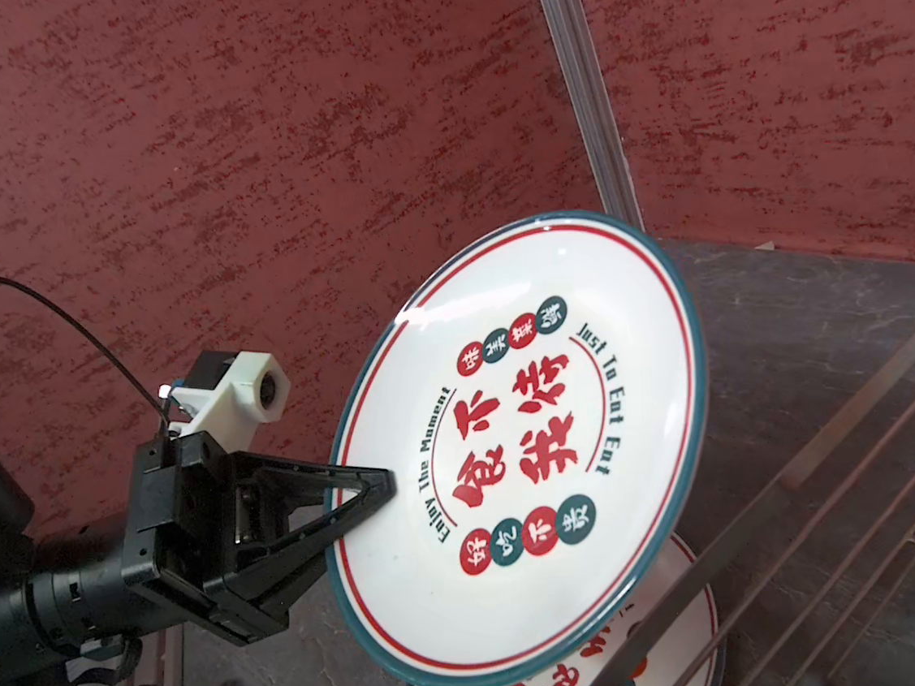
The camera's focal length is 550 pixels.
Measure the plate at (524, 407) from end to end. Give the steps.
True size: about 19.2 cm
Endpoints: (405, 679), (625, 225)
Size in pixels = sqrt((625 - 405)^2 + (679 - 225)^2) = 504 px
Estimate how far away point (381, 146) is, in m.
0.636
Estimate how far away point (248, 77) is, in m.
0.555
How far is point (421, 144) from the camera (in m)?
0.659
